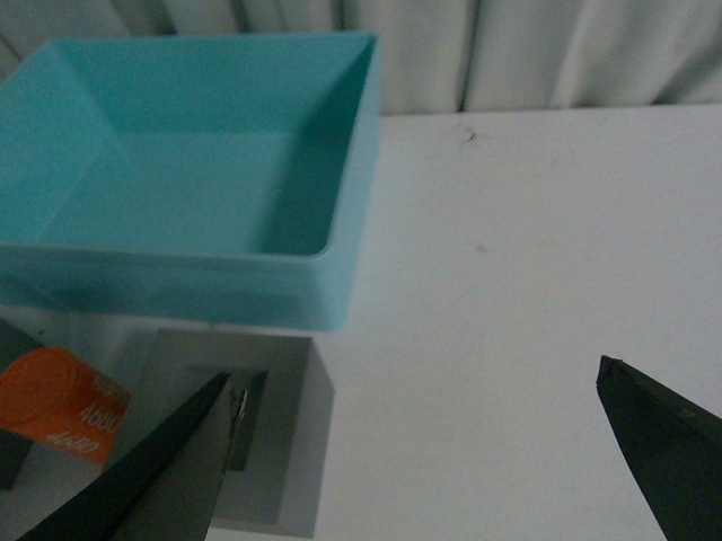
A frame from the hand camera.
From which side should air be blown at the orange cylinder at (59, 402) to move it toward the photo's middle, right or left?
left
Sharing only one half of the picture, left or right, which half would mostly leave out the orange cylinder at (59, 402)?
right
